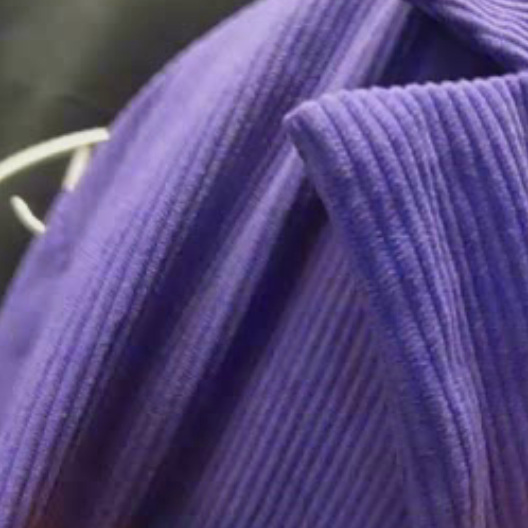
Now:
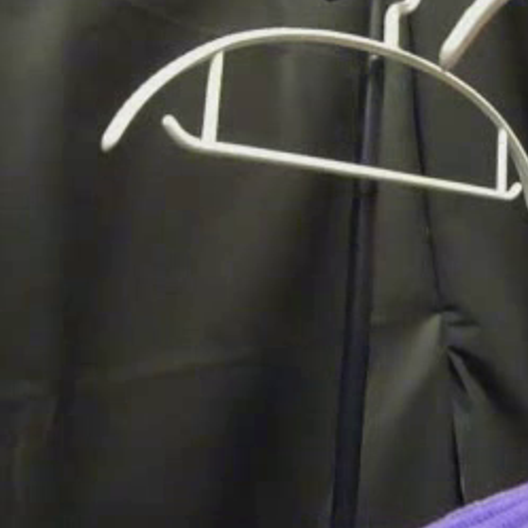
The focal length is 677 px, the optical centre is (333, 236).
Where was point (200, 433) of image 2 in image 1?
out of view
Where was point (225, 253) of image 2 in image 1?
hidden
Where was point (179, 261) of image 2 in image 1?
hidden
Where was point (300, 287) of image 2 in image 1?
hidden
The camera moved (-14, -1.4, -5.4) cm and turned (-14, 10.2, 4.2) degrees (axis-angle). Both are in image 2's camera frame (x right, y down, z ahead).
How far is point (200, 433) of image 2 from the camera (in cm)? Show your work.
Match in image 1: out of view, so can't triangulate
Depth ≈ 62.5 cm
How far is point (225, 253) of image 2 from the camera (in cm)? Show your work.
Match in image 1: hidden, so can't triangulate
Depth ≈ 68.1 cm
